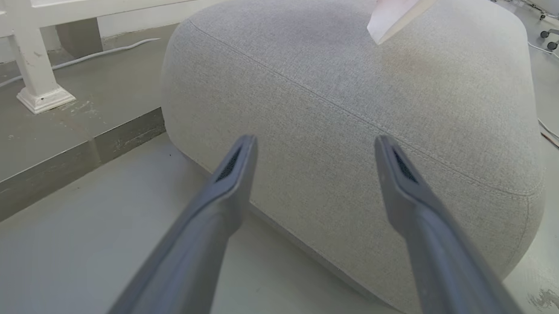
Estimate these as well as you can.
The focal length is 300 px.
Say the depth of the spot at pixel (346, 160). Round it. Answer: 13 inches from the camera.
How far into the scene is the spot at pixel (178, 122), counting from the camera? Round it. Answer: Roughly 19 inches.
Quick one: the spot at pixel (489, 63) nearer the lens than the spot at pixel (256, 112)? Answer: No
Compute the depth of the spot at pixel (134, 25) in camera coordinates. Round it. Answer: Somewhere near 33 inches.
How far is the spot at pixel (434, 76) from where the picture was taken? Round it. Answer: 14 inches, roughly.
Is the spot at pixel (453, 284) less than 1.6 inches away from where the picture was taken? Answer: No
